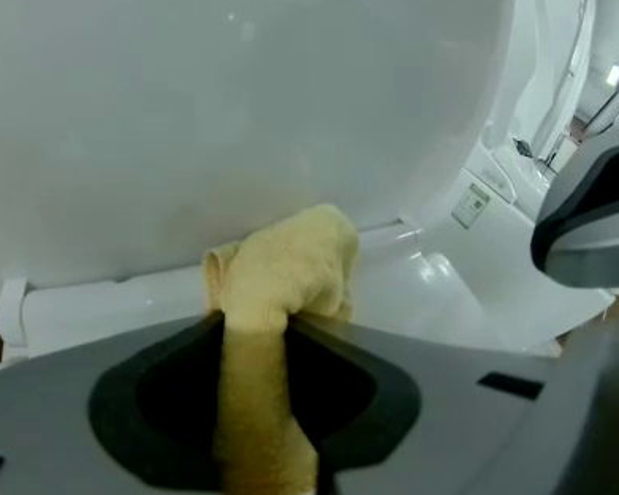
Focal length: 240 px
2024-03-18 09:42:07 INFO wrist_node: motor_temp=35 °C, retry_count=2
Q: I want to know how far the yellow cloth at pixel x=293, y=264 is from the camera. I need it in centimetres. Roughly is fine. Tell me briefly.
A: Maybe 11 centimetres.
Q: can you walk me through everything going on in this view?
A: a grey and black gripper is holding a yellow cloth against a glossy white fixture that looks like a toilet with its lid up. there's a small label on the white plastic off to the right, and part of another grey and black device shows at the right edge.
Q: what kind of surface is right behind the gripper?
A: glossy white plastic
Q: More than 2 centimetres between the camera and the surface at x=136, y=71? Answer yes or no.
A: yes
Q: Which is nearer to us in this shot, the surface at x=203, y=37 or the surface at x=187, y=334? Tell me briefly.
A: The surface at x=203, y=37 is the nearer one.
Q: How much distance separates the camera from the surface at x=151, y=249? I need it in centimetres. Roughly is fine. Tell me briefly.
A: Roughly 9 centimetres from the viewpoint.
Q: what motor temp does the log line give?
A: the log line gives a motor temp of 35 °c.
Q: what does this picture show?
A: a gripper holding a yellow cloth up against a shiny white plastic fixture, as if wiping it.
